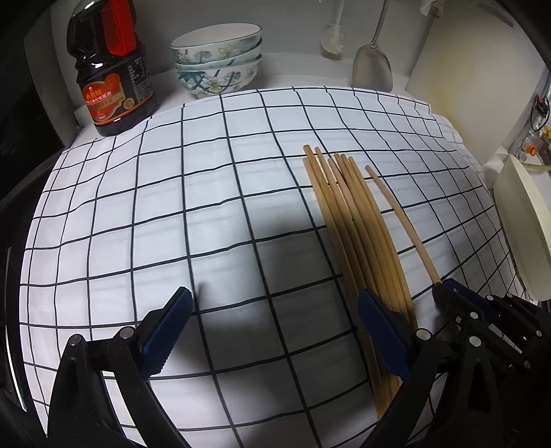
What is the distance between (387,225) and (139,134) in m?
0.271

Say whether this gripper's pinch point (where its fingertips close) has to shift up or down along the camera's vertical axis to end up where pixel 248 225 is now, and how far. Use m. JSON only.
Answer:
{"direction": "up", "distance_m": 0.039}

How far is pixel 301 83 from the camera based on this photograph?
0.953ft

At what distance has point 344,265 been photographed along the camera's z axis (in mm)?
143

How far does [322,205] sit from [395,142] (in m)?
0.168

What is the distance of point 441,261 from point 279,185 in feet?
0.547

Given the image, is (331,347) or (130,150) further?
(130,150)

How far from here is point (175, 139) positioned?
18.5 centimetres

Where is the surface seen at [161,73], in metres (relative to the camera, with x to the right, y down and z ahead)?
(-0.179, -0.247, 0.227)

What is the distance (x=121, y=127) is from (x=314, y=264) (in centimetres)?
27.6

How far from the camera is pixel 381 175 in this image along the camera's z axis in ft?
0.633

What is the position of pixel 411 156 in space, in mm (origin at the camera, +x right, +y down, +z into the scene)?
(174, -95, 218)

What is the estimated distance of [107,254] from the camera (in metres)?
0.128

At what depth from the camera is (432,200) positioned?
0.612 ft

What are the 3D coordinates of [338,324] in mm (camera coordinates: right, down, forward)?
(41, 61, 123)

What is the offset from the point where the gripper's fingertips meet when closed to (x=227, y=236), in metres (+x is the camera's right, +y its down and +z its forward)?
(-0.034, -0.030, 0.015)

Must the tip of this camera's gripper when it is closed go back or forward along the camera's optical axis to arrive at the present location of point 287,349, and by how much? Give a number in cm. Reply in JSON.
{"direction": "back", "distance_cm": 1.8}

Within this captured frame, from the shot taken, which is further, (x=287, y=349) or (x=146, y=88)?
(x=146, y=88)

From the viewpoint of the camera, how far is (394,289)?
0.135m

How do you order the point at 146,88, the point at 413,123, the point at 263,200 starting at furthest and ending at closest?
the point at 413,123 > the point at 146,88 > the point at 263,200

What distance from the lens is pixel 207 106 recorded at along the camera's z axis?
8.00 inches

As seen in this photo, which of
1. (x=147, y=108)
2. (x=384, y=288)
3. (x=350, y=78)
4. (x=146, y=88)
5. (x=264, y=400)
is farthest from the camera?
(x=350, y=78)

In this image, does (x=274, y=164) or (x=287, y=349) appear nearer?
(x=287, y=349)

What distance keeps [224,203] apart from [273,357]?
0.379 ft

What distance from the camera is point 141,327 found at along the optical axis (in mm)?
69

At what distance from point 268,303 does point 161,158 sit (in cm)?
16.4

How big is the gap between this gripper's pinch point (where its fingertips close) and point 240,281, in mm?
22
